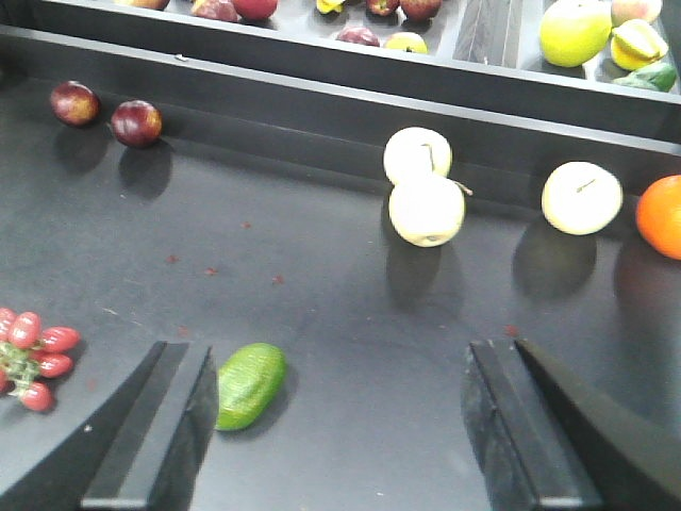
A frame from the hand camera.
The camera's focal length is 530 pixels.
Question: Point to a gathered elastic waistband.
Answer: There isn't a gathered elastic waistband in this view.

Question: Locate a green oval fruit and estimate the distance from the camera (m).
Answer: <250, 385>, 0.438 m

